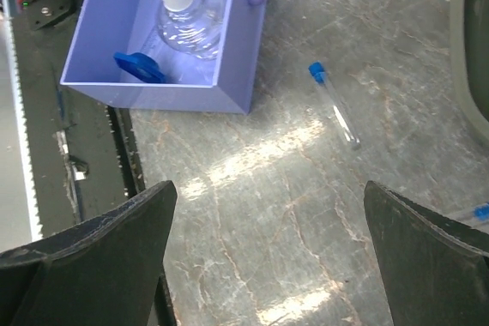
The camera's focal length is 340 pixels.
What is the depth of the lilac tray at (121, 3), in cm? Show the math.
Real span ≈ 18.1 cm
Edge pixels: (83, 6), (261, 33)
Span in the image = √((261 − 83)² + (33 − 6)²) = 180 px
Distance from the camera = focal length × real span / span in the image = 340 × 18.1 / 180 = 34.2 cm
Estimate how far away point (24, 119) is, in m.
0.417
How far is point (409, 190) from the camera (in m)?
0.279
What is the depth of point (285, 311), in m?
0.283
